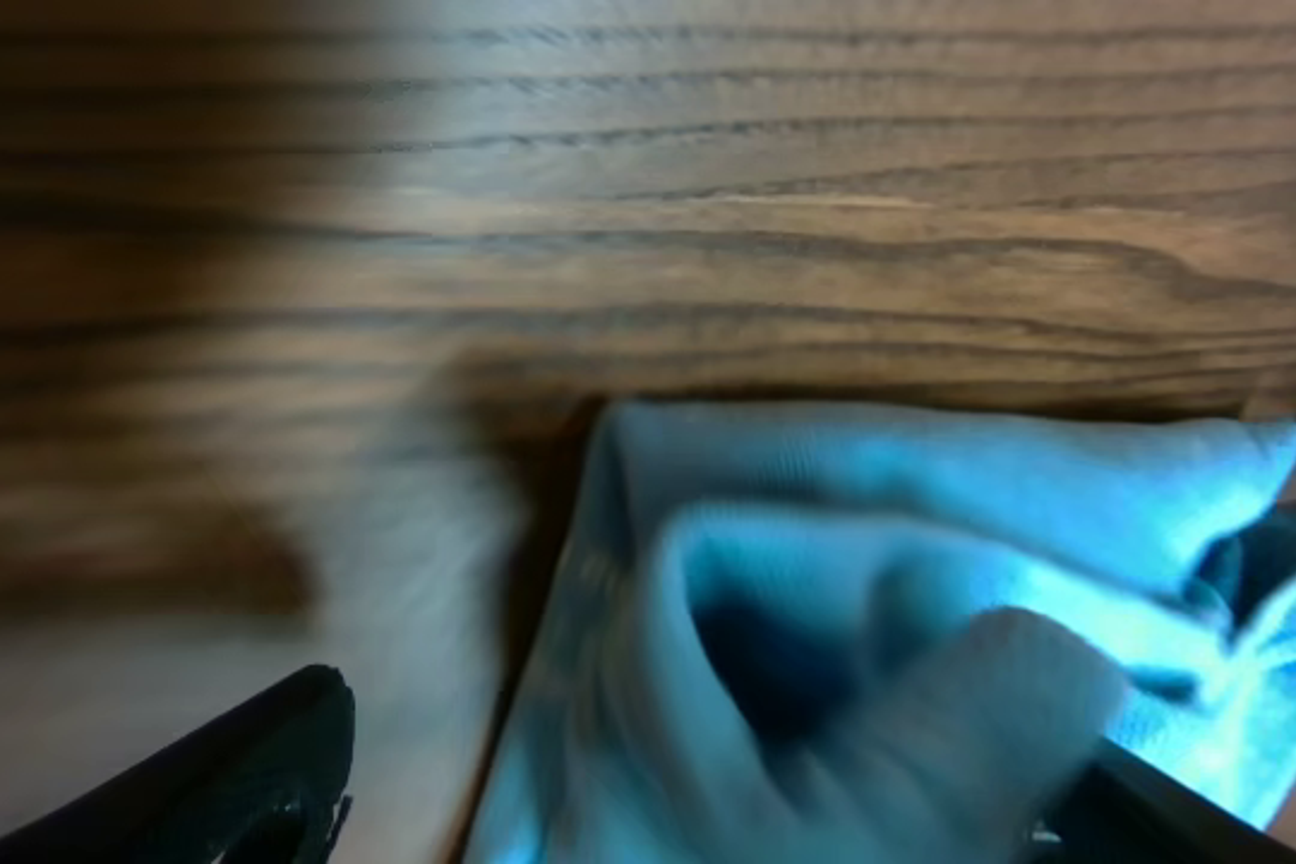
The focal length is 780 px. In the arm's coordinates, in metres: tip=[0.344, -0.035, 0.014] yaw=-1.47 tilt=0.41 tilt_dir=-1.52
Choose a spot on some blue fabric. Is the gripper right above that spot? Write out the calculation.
Blue fabric: at (836, 526)
Spot straight below the gripper: (657, 709)
Offset right in the image ~ 0.032 m
Offset up in the image ~ 0.012 m
Image right, in the arm's axes = (cos(yaw), sin(yaw)) = (cos(-1.47), sin(-1.47)) = (0.101, -0.995)
Image up, in the arm's axes = (-sin(yaw), cos(yaw)) = (0.995, 0.101)
Move = offset right * image right + offset up * image up = 0.032 * (0.101, -0.995) + 0.012 * (0.995, 0.101) = (0.015, -0.031) m
New position = tip + move = (0.344, -0.035) + (0.015, -0.031) = (0.359, -0.066) m
Length of the move = sqrt(0.015**2 + (-0.031)**2) = 0.034 m
Lined up (within 0.02 m)? 0.034 >= 0.02, so no
